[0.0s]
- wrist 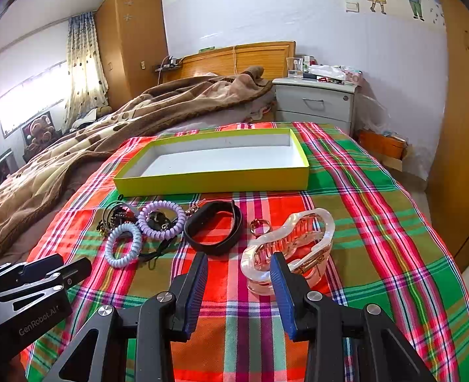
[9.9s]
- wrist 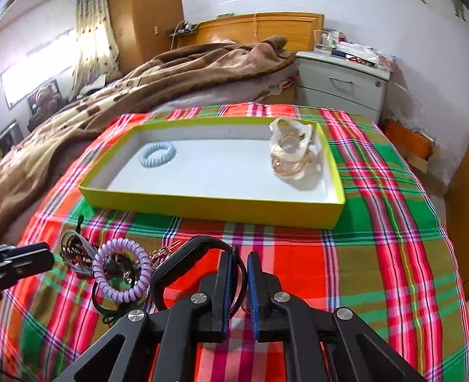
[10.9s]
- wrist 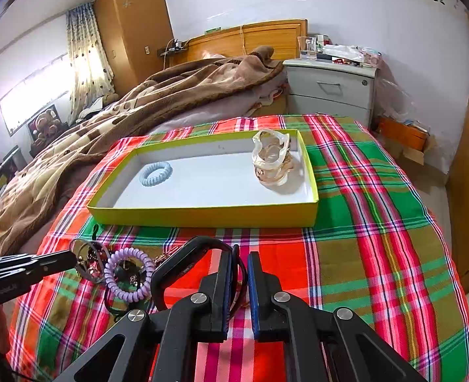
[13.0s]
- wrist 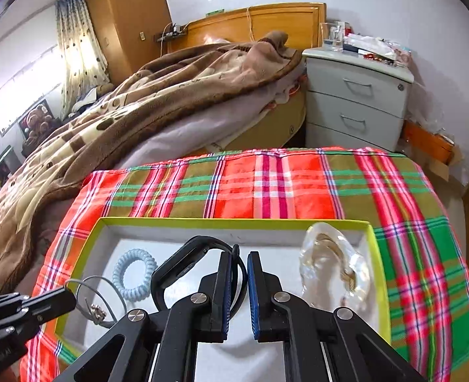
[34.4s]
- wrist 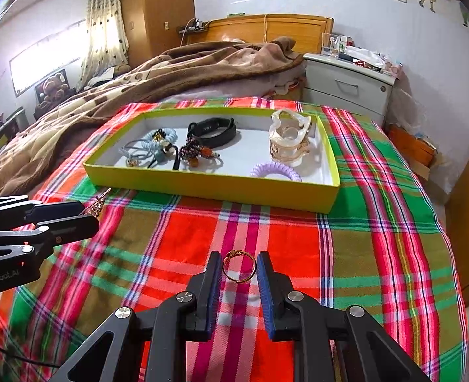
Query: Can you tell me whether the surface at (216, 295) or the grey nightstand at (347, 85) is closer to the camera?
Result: The surface at (216, 295).
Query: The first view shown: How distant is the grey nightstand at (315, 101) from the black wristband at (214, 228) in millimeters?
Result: Around 866 mm.
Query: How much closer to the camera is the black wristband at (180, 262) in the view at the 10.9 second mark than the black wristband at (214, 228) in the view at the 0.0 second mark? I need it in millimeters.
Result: 93 mm.
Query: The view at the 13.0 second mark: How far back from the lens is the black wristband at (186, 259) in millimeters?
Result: Around 124 mm.
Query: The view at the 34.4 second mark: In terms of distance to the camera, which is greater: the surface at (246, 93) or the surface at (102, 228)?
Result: The surface at (246, 93).
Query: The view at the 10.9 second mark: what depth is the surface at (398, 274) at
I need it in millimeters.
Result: Around 124 mm.
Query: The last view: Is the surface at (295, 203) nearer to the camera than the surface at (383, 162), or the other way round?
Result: The surface at (295, 203).
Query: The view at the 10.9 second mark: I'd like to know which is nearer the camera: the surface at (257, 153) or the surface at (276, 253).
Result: The surface at (276, 253).
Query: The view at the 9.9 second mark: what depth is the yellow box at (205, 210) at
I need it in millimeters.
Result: Around 168 mm.
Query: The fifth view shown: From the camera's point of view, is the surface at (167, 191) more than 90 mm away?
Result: Yes.
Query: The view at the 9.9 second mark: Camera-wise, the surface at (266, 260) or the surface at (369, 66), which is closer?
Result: The surface at (266, 260).
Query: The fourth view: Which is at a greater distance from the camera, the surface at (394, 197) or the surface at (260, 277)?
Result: The surface at (394, 197).
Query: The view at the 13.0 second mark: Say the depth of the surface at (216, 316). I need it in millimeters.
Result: Around 65 mm.
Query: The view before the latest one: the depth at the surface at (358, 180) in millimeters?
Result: Around 209 mm.
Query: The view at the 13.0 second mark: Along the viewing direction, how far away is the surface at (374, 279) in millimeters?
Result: Around 114 mm.
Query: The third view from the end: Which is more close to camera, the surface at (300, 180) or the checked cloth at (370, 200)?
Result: The checked cloth at (370, 200).
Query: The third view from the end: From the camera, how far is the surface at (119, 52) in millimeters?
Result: Around 1469 mm.
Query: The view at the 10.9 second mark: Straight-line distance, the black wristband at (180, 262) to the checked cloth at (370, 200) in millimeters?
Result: Around 205 mm.
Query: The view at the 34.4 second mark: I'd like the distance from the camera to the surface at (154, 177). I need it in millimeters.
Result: Around 179 mm.
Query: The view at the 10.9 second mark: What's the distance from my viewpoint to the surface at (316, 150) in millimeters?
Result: Around 286 mm.
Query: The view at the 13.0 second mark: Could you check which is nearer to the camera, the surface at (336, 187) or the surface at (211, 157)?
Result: The surface at (336, 187).
